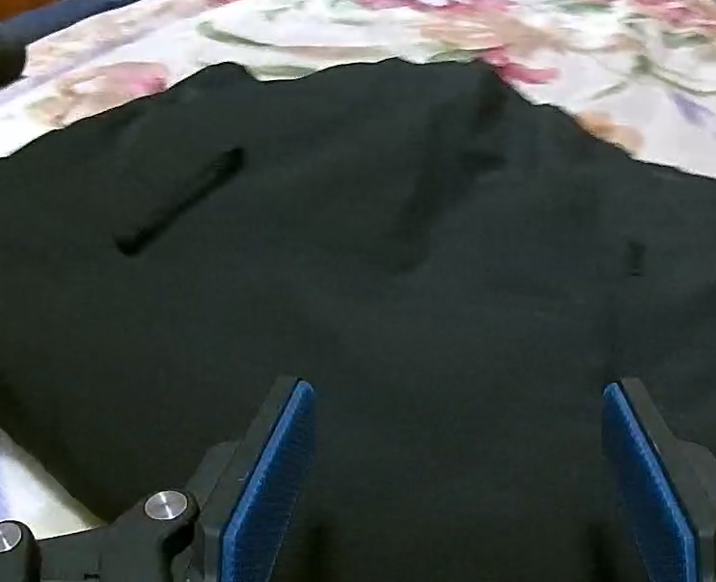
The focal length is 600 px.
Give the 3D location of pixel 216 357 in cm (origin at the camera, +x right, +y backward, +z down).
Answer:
(-4.6, -19.1, 2.2)

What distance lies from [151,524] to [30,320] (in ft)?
0.505

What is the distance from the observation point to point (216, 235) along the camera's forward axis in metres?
0.242

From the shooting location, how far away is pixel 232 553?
0.235 feet

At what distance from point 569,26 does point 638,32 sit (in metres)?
0.076

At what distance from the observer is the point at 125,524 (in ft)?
0.246

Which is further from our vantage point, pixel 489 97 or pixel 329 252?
pixel 489 97

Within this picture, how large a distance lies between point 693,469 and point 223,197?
0.736 ft

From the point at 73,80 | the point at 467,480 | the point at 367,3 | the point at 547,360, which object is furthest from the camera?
the point at 367,3

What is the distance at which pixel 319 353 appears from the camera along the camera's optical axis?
7.57 inches

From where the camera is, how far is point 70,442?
0.170 metres

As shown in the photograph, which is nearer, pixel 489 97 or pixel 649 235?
pixel 649 235

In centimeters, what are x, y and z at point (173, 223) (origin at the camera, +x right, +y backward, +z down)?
(-8.1, -25.0, -2.8)

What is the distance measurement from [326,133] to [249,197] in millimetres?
60

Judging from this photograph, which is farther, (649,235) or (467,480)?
(649,235)

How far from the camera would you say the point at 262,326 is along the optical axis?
7.96 inches

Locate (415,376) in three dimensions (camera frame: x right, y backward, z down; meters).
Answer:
(0.017, -0.182, 0.026)

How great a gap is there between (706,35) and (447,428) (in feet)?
2.117

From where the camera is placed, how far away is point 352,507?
0.492 ft

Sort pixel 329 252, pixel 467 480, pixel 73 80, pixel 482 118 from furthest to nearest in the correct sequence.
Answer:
pixel 73 80 → pixel 482 118 → pixel 329 252 → pixel 467 480

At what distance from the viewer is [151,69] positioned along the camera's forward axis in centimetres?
47.7

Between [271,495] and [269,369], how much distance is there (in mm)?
99

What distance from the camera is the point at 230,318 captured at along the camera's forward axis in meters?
0.206
